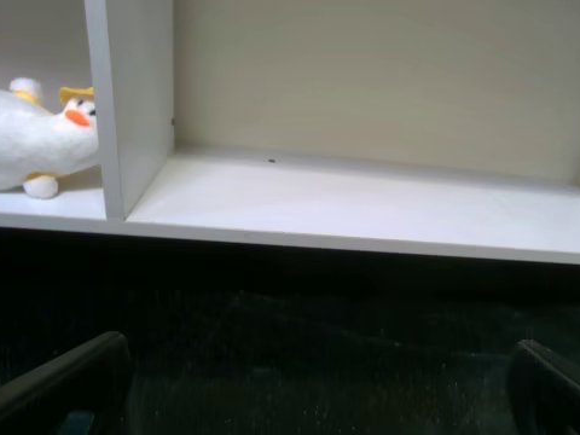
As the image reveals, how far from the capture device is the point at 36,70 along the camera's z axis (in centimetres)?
43.2

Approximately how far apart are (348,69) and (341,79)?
1.3cm

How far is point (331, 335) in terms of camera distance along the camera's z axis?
1.140 feet

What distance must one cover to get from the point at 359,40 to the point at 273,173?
0.174 meters

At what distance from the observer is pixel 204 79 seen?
0.450m

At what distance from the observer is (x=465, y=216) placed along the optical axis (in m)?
0.377

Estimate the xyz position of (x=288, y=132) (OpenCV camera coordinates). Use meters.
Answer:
(-0.001, -0.102, 0.479)

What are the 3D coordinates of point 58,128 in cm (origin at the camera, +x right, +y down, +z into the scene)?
(-17.5, -6.8, 31.4)

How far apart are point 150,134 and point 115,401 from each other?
0.304m

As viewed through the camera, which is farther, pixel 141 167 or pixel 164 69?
pixel 164 69

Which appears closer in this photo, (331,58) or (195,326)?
(195,326)

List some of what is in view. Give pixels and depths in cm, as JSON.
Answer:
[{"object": "goose", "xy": [12, 138], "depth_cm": 30.7}]

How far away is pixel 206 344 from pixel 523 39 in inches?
18.28

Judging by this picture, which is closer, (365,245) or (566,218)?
(365,245)

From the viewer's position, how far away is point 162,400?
279mm

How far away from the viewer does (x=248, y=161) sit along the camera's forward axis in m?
0.454

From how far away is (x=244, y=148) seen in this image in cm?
48.9

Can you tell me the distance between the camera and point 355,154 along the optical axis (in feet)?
1.616
